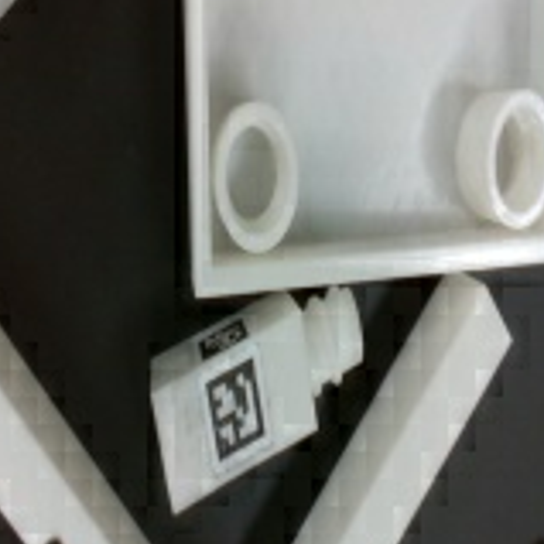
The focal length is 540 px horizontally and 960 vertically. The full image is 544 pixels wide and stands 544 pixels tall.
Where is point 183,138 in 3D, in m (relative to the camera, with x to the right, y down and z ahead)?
(-0.038, -0.032, 0.230)

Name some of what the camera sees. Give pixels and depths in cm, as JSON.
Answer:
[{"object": "black-and-white tag", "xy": [227, 415], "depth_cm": 21.5}, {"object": "black table", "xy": [29, 155], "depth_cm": 21.8}, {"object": "white leg", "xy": [378, 487], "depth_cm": 23.4}]

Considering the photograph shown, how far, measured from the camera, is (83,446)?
0.233 m

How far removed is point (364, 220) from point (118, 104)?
0.368 feet

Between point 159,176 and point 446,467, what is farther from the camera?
point 446,467

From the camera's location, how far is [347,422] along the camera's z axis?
25.8cm

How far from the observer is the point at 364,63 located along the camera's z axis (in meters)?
0.243

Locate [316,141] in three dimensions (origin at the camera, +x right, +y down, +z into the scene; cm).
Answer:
(2.0, -3.2, 24.2)

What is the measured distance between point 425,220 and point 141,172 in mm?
131

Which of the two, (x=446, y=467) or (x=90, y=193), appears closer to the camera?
(x=90, y=193)

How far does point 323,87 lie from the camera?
0.788 ft

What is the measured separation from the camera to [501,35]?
25.7 cm

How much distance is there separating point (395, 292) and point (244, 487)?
3.47 inches

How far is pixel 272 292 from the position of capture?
24.1 cm

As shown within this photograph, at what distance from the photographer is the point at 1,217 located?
217mm

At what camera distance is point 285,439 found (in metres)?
0.221

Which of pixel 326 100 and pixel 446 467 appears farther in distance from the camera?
pixel 446 467

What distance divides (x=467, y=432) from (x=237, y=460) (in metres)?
0.126
